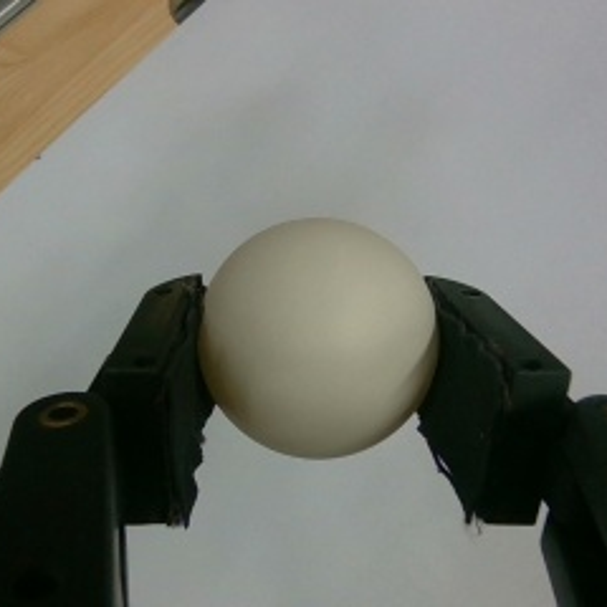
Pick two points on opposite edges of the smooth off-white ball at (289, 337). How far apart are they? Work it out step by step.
Physical size ≈ 4.0 cm
Edge pixels: (201, 337), (436, 337)
Size in pixels = 436 - 201 = 235 px
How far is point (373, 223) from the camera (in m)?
0.29
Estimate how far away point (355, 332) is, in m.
0.09
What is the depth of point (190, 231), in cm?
29.5
